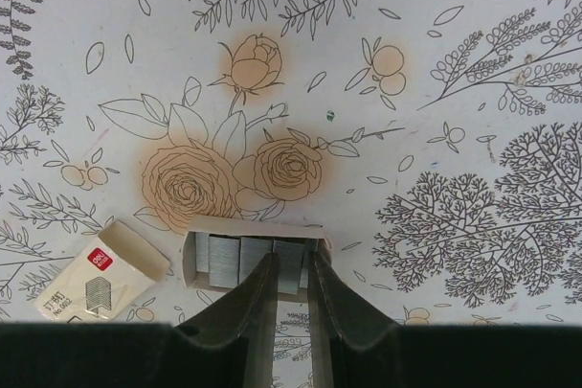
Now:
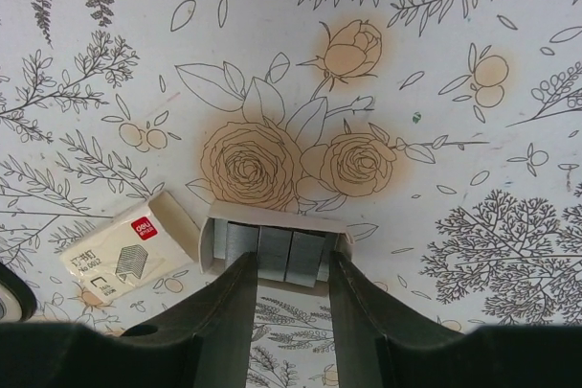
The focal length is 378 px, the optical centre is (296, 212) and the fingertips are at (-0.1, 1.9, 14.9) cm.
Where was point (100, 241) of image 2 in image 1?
[64, 281]
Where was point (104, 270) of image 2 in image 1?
[77, 308]
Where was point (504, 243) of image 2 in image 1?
[448, 223]
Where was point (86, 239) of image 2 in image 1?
[53, 282]
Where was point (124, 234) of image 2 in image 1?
[84, 268]
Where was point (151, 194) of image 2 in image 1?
[103, 227]
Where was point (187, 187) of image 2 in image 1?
[135, 217]
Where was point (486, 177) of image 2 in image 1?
[412, 161]
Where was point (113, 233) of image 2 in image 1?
[74, 270]
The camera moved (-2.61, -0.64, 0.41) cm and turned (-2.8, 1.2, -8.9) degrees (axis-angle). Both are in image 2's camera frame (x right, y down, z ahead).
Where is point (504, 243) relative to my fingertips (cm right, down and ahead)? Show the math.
Same point in image 1: (448, 223)
Lens distortion: small
With the camera's turn undone = (448, 223) rotated by (2.8, -1.2, 8.9) degrees = (437, 227)
Disparity in x = 437 - 504 = -67 px
Pixels from centre = 437 - 296 = 141 px
Depth = (focal length * move right - pixels from centre * move ahead) / disparity = (378 * (-2.61) - 141 * 0.41) / (-67) = (-986.58 - 57.81) / (-67) = -1044.39 / (-67) = 15.6 cm
Right of the camera ~ 8.8 cm
Down from the camera ~ 1.3 cm
Offset = (right, down, depth) - fingertips = (8.8, 1.3, 15.6) - (-0.1, 1.9, 14.9) = (8.9, -0.6, 0.7) cm
Between the fingers? no
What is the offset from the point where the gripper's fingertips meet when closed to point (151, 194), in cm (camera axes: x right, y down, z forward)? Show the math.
Same point in image 1: (103, 227)
Lens distortion: small
With the camera's turn undone = (103, 227) rotated by (2.8, -1.2, 8.9) degrees = (94, 178)
Disparity in x = 94 - 151 = -57 px
Pixels from centre = 94 - 296 = -202 px
Depth = (focal length * move right - pixels from centre * move ahead) / disparity = (378 * (-2.61) - (-202) * 0.41) / (-57) = (-986.58 - (-82.82)) / (-57) = -903.76 / (-57) = 15.9 cm
Right of the camera = (x - centre x) * depth / focal length = (151 - 296) * 15.9 / 378 = -6.1 cm
Down from the camera = (y - centre y) * depth / focal length = (194 - 212) * 15.9 / 378 = -0.8 cm
Offset = (right, down, depth) - fingertips = (-6.1, -0.8, 15.9) - (-0.1, 1.9, 14.9) = (-6.0, -2.7, 1.0) cm
Between the fingers? no
